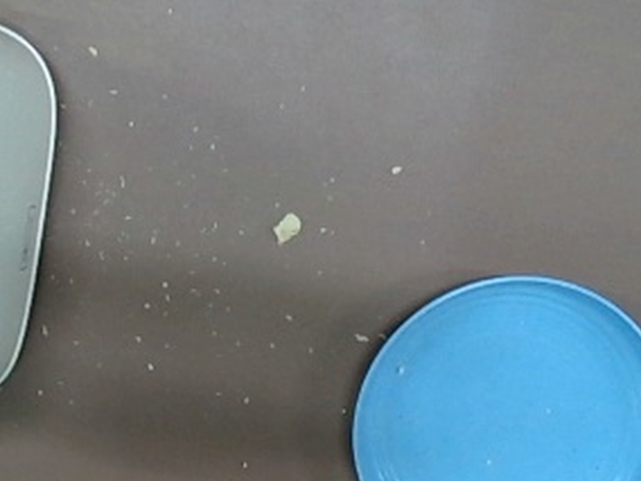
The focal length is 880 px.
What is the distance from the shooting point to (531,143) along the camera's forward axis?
1.777 feet

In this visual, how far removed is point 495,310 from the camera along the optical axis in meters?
0.55

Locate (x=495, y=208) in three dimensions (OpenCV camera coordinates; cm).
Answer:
(10.6, -1.9, 54.6)

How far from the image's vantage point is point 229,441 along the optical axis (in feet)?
1.82

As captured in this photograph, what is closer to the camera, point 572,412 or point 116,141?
point 116,141

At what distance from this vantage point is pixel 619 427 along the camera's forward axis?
0.56 m

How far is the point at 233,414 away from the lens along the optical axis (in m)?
0.55

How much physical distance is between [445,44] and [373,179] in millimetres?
90

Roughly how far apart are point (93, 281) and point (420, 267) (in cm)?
20.3

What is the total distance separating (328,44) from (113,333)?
221 millimetres

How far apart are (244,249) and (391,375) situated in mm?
120

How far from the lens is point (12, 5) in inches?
20.05

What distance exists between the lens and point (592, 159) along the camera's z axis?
21.47 inches

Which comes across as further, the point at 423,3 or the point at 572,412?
the point at 572,412

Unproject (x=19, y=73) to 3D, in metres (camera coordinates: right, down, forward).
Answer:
(-0.159, -0.088, 0.452)

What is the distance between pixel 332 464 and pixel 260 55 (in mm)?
261

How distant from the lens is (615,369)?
0.56m

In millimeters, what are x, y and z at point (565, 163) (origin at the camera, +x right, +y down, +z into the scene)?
(148, -46, 545)

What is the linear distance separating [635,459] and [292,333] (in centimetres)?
23.2

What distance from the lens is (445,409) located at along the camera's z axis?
556mm
